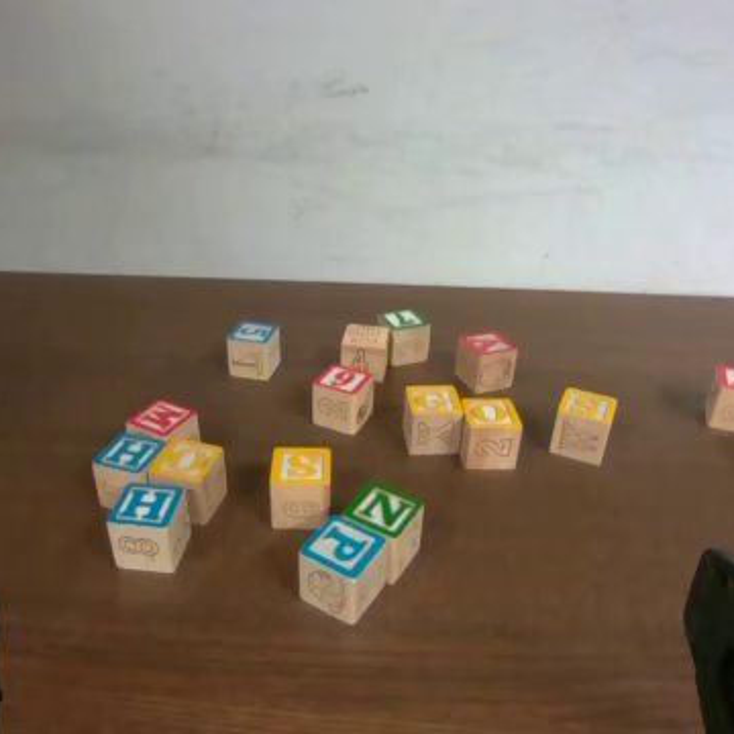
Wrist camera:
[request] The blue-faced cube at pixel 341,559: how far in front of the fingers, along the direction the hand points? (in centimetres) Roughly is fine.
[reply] 15
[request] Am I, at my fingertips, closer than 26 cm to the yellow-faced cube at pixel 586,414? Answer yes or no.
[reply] no
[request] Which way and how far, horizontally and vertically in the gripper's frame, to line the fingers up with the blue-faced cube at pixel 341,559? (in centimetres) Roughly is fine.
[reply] right 1 and down 13
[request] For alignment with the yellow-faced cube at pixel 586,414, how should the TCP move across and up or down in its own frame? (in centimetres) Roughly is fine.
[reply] right 16 and down 12
